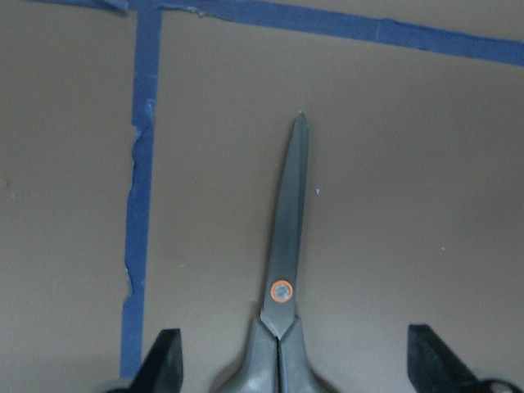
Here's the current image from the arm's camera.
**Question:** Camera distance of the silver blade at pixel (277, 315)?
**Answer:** Its depth is about 18.0 cm.

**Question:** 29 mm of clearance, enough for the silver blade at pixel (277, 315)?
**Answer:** yes

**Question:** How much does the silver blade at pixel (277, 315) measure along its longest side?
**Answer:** Probably 9.7 cm.

